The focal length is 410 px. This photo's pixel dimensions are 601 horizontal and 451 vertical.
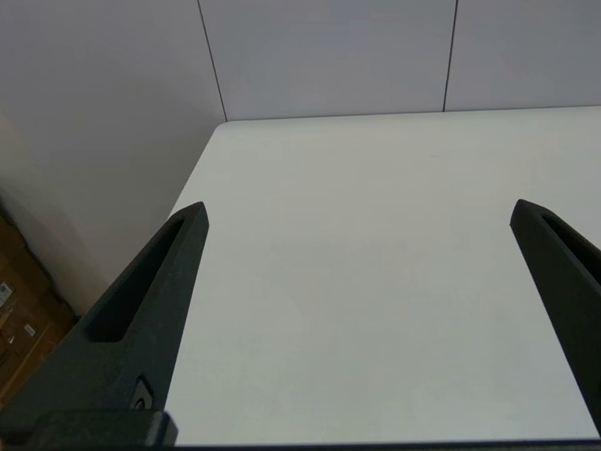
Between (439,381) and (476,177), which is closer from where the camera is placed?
(439,381)

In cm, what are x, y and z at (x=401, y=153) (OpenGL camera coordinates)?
(15.6, 11.0, -60.9)

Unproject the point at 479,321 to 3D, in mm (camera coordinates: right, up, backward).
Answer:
(171, -91, -369)

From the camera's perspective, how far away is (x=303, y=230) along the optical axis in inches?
19.54

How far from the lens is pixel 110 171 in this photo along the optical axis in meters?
0.855

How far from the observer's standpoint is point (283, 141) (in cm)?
67.3

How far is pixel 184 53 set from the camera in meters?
0.686

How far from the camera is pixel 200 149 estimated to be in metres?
0.799

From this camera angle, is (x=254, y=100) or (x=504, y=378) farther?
(x=254, y=100)

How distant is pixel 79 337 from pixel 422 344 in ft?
1.086

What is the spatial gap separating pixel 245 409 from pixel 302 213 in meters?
0.256

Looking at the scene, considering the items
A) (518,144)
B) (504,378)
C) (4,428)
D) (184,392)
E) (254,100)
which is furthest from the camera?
(254,100)

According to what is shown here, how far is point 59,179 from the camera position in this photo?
0.879m

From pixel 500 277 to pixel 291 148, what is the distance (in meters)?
0.376

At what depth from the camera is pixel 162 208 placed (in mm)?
904

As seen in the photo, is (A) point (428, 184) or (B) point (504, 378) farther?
(A) point (428, 184)

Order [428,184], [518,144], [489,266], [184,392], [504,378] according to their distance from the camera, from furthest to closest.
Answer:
1. [518,144]
2. [428,184]
3. [489,266]
4. [184,392]
5. [504,378]

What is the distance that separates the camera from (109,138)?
0.805 m

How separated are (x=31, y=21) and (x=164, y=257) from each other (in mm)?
774

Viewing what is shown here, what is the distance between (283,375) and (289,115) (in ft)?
1.661

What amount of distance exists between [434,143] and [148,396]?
0.617 m

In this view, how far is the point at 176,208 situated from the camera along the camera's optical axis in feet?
1.827

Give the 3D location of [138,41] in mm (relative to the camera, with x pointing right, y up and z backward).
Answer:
(-261, 299, -682)
